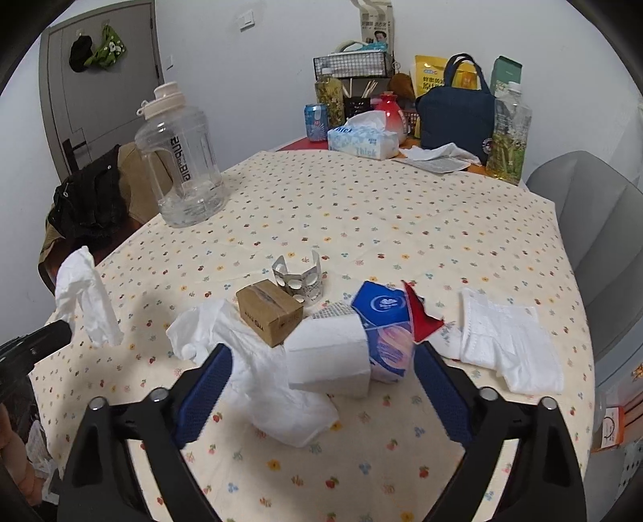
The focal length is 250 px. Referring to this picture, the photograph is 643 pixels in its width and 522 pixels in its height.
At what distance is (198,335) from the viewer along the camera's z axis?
17.3cm

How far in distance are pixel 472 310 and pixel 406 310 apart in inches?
2.32

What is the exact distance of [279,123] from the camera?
3.192 ft

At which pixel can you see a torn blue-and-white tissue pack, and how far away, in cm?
[361, 337], 13.5 cm

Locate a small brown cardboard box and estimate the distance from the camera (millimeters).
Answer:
(268, 317), 164 millimeters

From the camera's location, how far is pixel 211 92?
978 mm

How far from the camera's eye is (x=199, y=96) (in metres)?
1.019

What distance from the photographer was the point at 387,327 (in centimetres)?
15.8

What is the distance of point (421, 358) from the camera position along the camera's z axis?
9.9cm

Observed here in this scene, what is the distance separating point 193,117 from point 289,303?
29.4 cm

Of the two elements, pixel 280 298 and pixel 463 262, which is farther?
pixel 463 262

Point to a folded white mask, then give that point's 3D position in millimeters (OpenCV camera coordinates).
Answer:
(506, 341), at (141, 51, 145)

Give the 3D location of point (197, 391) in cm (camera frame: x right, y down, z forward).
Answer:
(-4.4, 4.2, 7.3)

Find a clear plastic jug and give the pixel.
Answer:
(181, 160)

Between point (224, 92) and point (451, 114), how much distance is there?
3.715ft

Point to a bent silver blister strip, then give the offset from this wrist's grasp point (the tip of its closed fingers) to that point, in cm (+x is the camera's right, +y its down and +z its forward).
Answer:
(299, 281), offset (-1.8, -3.2, 5.5)

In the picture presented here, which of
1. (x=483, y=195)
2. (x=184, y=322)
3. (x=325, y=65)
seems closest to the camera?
(x=184, y=322)

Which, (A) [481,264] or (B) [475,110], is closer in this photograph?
(A) [481,264]

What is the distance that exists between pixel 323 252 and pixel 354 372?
14.9 centimetres

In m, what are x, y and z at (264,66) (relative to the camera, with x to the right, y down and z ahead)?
(-0.256, -0.937, 0.791)

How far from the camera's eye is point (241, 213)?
338 millimetres

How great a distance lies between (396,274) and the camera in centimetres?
22.5
